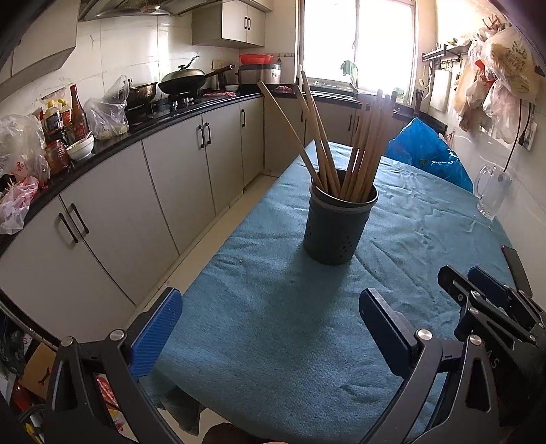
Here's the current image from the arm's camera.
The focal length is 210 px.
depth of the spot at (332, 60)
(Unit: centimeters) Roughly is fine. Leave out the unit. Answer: 150
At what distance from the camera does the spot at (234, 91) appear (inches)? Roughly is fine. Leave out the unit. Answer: 55
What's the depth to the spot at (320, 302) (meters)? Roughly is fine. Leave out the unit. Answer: 0.22
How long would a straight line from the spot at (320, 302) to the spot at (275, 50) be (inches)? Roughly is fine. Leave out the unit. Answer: 89
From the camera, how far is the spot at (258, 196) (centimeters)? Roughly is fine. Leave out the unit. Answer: 166
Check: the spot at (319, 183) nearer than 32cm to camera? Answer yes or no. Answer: Yes.
